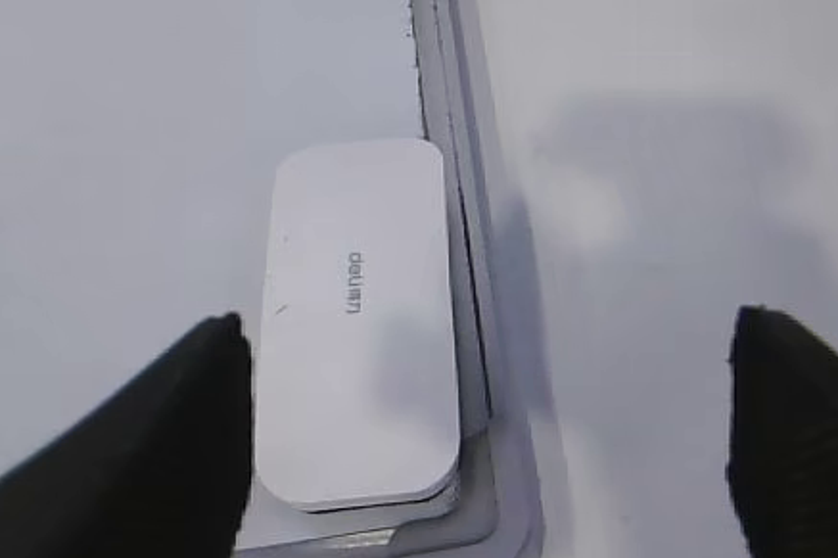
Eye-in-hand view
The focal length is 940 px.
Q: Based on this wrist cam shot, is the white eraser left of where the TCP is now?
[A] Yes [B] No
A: A
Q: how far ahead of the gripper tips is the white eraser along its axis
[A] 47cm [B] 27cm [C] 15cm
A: C
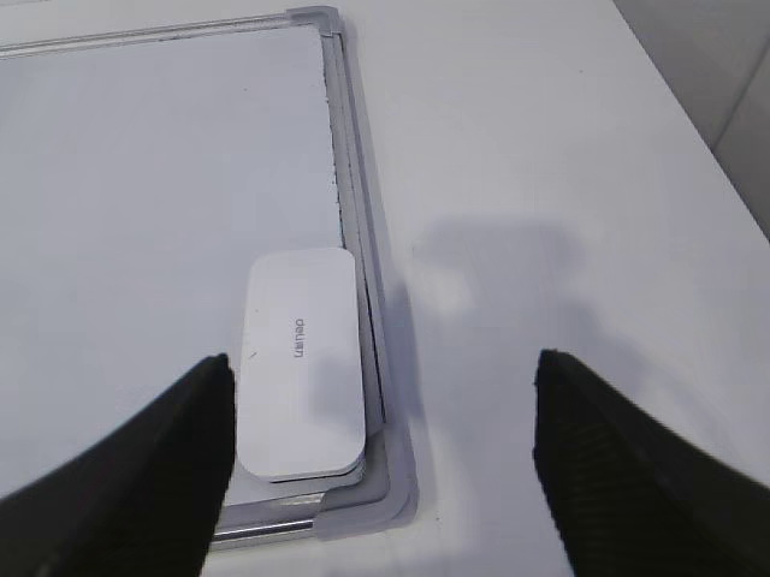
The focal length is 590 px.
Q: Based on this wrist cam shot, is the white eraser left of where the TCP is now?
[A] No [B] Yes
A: B
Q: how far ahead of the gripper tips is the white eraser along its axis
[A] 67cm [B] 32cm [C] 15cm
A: C
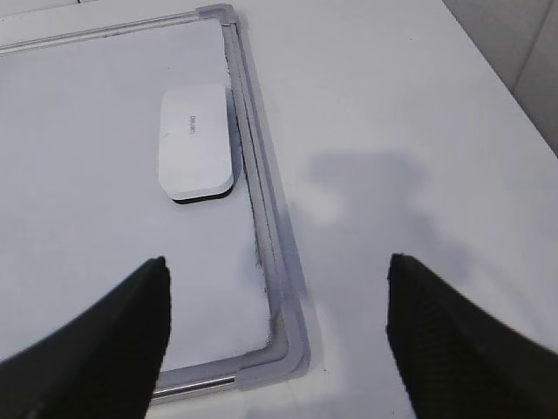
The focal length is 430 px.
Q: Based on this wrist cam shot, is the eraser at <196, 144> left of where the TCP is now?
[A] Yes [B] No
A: A
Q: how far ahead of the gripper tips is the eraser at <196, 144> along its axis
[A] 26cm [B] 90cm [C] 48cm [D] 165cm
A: A
